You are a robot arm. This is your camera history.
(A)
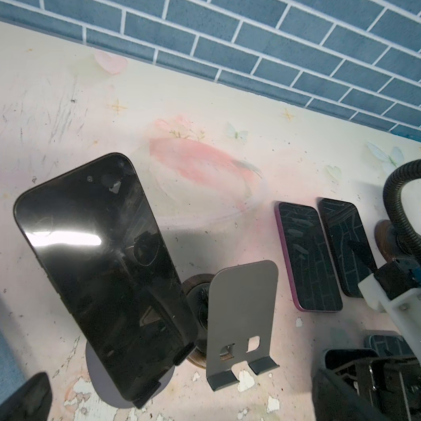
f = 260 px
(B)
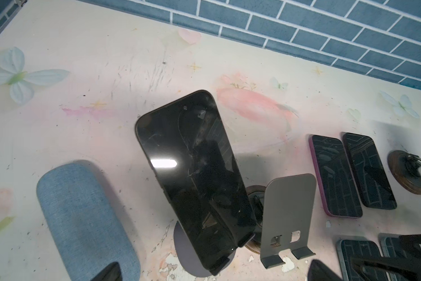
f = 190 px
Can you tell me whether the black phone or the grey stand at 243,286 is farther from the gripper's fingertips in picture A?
the grey stand
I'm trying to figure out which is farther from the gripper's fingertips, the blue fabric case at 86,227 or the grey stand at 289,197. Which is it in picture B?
the blue fabric case
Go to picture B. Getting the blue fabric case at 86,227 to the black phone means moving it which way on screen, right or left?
right
